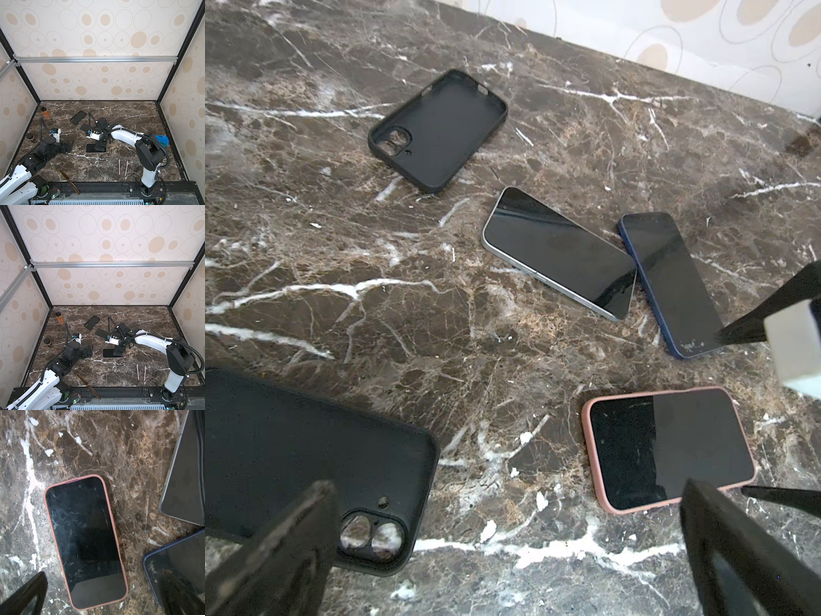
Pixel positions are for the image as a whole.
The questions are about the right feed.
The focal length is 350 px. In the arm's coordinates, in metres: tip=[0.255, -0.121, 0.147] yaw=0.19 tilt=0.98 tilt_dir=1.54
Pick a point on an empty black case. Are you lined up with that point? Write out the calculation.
Empty black case: at (273, 464)
Going straight down, the gripper lands at: (436, 503)
Offset right in the picture ~ -0.093 m
Offset up in the picture ~ 0.019 m
Picture right, in the arm's axes = (cos(yaw), sin(yaw)) = (cos(0.19), sin(0.19)) = (0.982, 0.189)
Picture up, in the arm's axes = (-sin(yaw), cos(yaw)) = (-0.189, 0.982)
Move = offset right * picture right + offset up * picture up = -0.093 * (0.982, 0.189) + 0.019 * (-0.189, 0.982) = (-0.095, 0.001) m
Target = tip + move = (0.255, -0.121) + (-0.095, 0.001) = (0.160, -0.120) m
Length of the move = sqrt((-0.095)**2 + 0.001**2) = 0.095 m
Lined up (within 0.02 m)? 0.095 >= 0.02, so no
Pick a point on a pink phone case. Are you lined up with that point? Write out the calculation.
Pink phone case: at (669, 449)
Going straight down, the gripper lands at: (436, 503)
Offset right in the picture ~ 0.174 m
Offset up in the picture ~ 0.033 m
Picture right, in the arm's axes = (cos(yaw), sin(yaw)) = (cos(0.19), sin(0.19)) = (0.982, 0.189)
Picture up, in the arm's axes = (-sin(yaw), cos(yaw)) = (-0.189, 0.982)
Move = offset right * picture right + offset up * picture up = 0.174 * (0.982, 0.189) + 0.033 * (-0.189, 0.982) = (0.165, 0.065) m
Target = tip + move = (0.255, -0.121) + (0.165, 0.065) = (0.420, -0.056) m
Length of the move = sqrt(0.165**2 + 0.065**2) = 0.177 m
Lined up (within 0.02 m)? 0.177 >= 0.02, so no
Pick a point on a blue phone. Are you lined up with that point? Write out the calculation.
Blue phone: at (671, 283)
Going straight down, the gripper lands at: (436, 503)
Offset right in the picture ~ 0.209 m
Offset up in the picture ~ 0.177 m
Picture right, in the arm's axes = (cos(yaw), sin(yaw)) = (cos(0.19), sin(0.19)) = (0.982, 0.189)
Picture up, in the arm's axes = (-sin(yaw), cos(yaw)) = (-0.189, 0.982)
Move = offset right * picture right + offset up * picture up = 0.209 * (0.982, 0.189) + 0.177 * (-0.189, 0.982) = (0.172, 0.213) m
Target = tip + move = (0.255, -0.121) + (0.172, 0.213) = (0.427, 0.092) m
Length of the move = sqrt(0.172**2 + 0.213**2) = 0.274 m
Lined up (within 0.02 m)? 0.274 >= 0.02, so no
